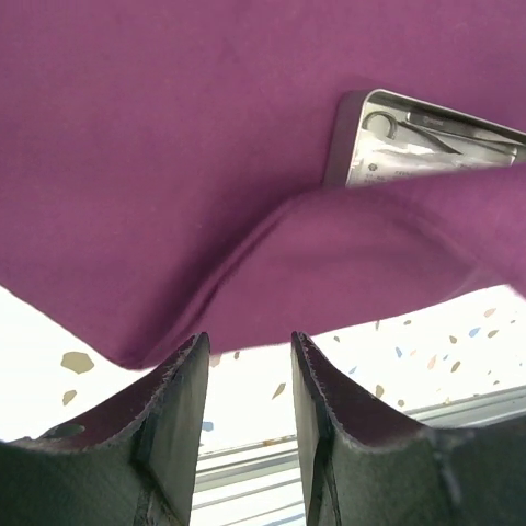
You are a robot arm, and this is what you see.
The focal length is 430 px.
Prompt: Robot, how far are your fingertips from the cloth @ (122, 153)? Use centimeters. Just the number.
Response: 15.3

